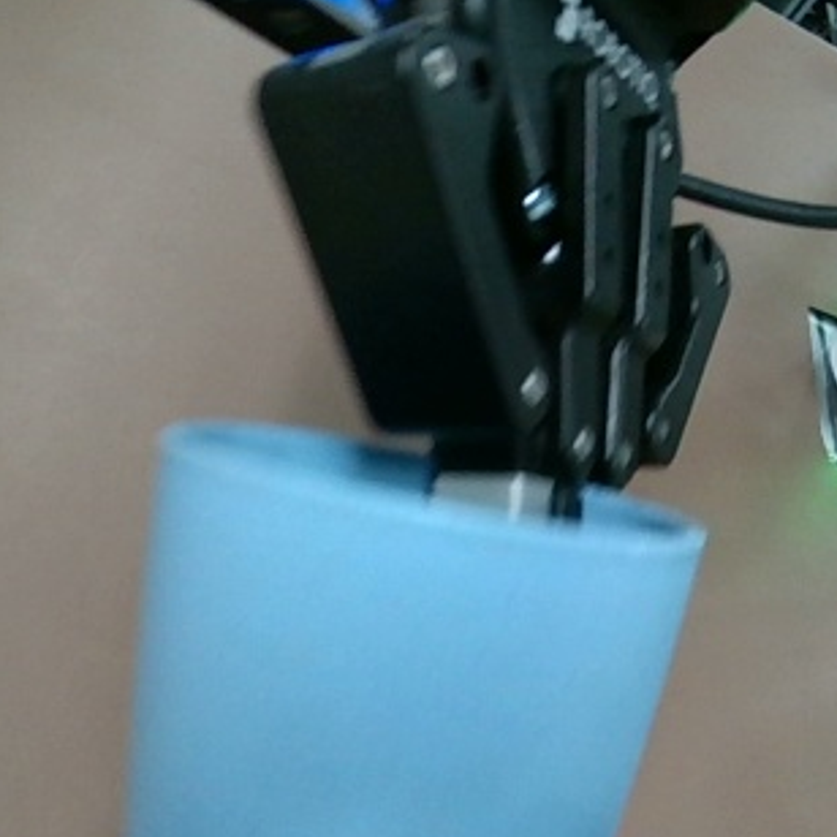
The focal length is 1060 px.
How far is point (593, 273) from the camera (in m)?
0.19
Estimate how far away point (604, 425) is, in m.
0.20
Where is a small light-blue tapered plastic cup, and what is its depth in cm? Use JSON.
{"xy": [398, 688], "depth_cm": 15.2}
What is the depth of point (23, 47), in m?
0.77
